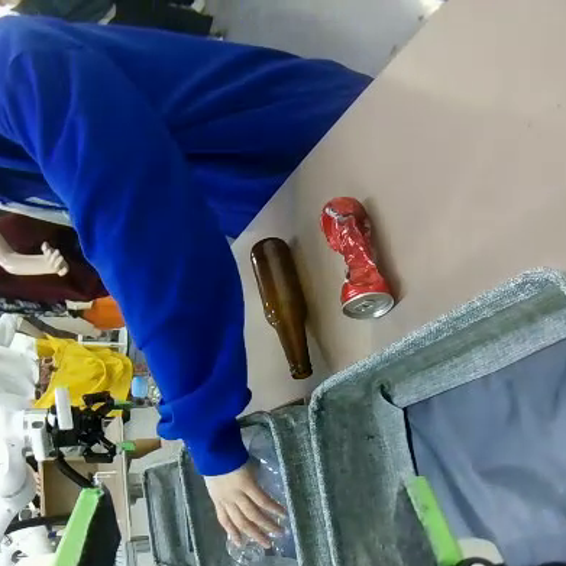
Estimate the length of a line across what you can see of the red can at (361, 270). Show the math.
True span ~ 13.0 cm
Endpoints: (342, 197), (373, 317)
Apparent span = sqrt((373 - 342)**2 + (317 - 197)**2) = 124 px
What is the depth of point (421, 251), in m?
0.47
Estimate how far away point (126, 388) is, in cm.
274.1
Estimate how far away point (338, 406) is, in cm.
48.8
